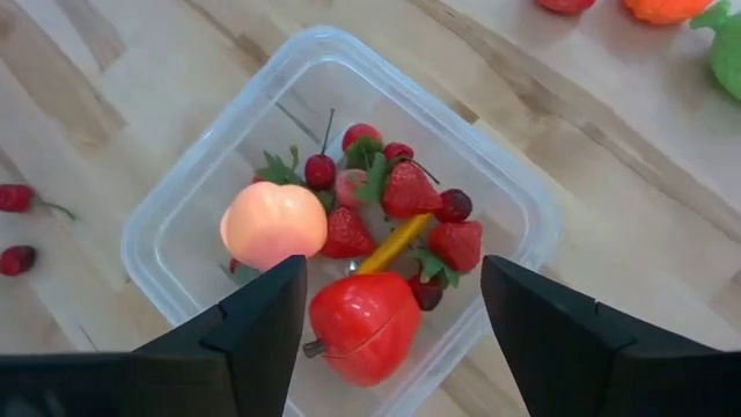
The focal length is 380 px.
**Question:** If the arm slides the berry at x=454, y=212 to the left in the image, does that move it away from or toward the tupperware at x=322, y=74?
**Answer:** toward

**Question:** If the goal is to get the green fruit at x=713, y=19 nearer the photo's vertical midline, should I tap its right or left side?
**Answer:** right

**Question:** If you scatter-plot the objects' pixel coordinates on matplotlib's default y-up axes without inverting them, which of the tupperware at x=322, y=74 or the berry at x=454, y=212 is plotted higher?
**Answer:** the berry

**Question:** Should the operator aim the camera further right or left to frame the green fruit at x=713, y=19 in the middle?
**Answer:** right

